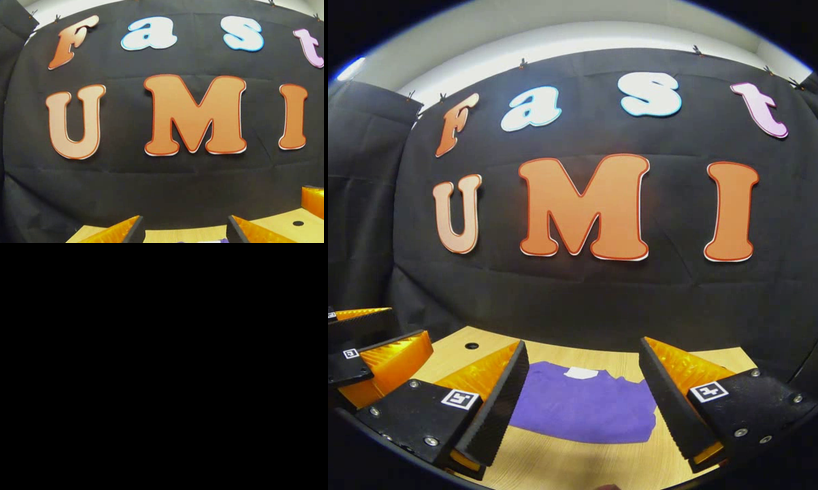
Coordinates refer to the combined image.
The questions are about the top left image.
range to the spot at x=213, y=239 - 52.5 cm
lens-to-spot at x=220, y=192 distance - 58.5 cm
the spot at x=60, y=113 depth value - 65.1 cm
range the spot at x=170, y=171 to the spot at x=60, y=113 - 52.7 cm
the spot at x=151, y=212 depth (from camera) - 59.4 cm
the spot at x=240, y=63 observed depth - 61.7 cm
